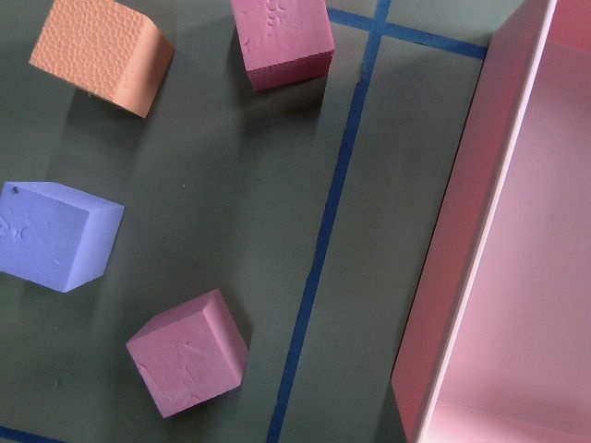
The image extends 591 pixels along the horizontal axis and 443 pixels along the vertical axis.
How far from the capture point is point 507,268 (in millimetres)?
344

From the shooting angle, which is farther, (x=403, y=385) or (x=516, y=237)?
(x=516, y=237)

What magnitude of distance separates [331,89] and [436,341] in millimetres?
201

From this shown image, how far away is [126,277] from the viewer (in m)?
0.347

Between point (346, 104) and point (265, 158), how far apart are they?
0.252ft

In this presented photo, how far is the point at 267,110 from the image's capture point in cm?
33.7

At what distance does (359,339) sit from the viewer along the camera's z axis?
0.351 metres

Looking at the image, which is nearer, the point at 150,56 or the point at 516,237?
the point at 150,56

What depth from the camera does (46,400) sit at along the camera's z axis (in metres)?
0.355

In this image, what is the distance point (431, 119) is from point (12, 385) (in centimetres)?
40.7

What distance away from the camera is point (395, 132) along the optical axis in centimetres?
33.8

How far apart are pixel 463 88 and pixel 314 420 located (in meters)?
0.296

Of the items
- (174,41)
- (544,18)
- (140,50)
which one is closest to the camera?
(544,18)

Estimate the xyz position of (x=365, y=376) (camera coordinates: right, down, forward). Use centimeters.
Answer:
(5.7, 12.9, 35.3)

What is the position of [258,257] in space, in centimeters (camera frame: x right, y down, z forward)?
(-3.1, 3.0, 34.6)

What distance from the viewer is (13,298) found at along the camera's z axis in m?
0.348

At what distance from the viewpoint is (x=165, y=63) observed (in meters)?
0.327

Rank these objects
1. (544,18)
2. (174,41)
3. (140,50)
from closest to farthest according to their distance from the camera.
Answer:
(544,18) → (140,50) → (174,41)

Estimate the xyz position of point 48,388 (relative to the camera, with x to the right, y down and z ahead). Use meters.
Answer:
(-0.207, 0.140, 0.354)

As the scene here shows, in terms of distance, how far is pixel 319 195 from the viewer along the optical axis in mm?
342

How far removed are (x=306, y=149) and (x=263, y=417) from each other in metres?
0.224

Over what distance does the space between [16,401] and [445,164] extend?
1.325ft

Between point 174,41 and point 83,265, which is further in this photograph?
point 174,41
